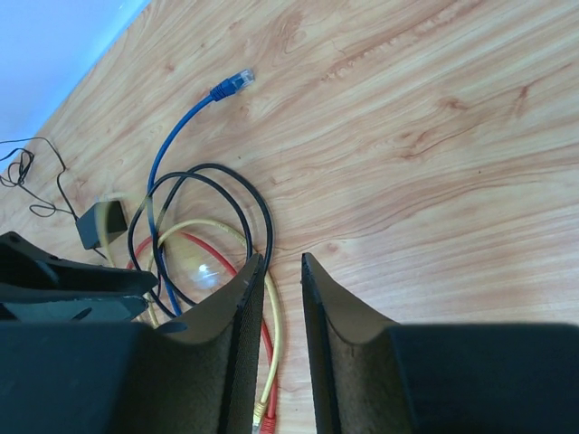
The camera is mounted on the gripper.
the spot at (534, 136) depth	8.2 inches
the spot at (283, 82)–the spot at (328, 398) distance	11.4 inches
the spot at (45, 175) depth (from camera)	23.8 inches
closer to viewer the spot at (317, 309) vs the spot at (283, 82)	The spot at (317, 309)
